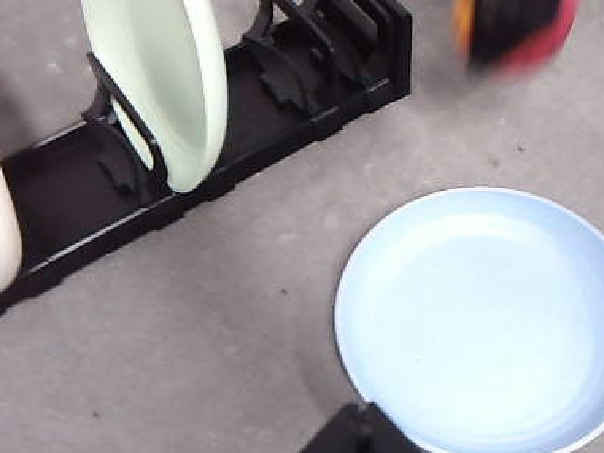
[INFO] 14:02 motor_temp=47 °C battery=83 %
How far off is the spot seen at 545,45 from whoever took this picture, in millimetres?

484 mm

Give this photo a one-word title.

Plates

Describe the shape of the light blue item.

It is round and shallow with a raised rim.

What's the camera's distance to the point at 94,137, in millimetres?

579 mm

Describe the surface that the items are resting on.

They rest on a plain, greyish surface with a few small dark specks.

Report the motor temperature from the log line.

47 °C

